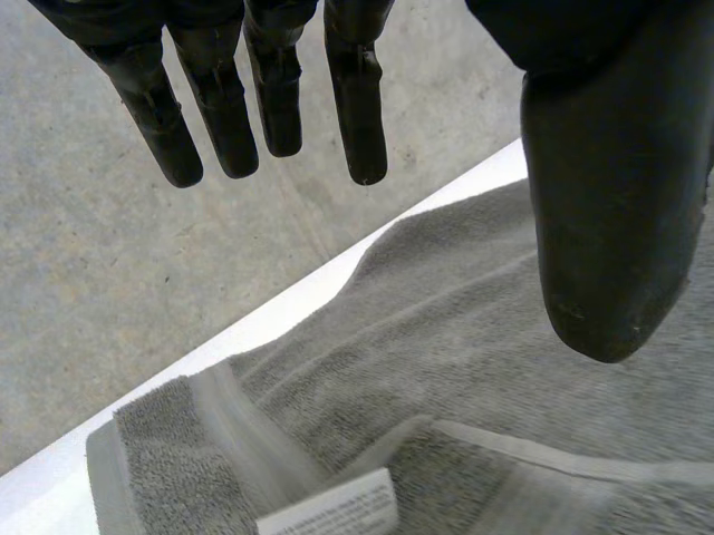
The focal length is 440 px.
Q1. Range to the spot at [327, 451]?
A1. 229mm

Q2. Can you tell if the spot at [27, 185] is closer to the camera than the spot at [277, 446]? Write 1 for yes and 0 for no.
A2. 0

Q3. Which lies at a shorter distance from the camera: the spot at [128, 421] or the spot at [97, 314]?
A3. the spot at [128, 421]

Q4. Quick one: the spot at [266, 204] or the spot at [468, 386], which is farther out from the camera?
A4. the spot at [266, 204]

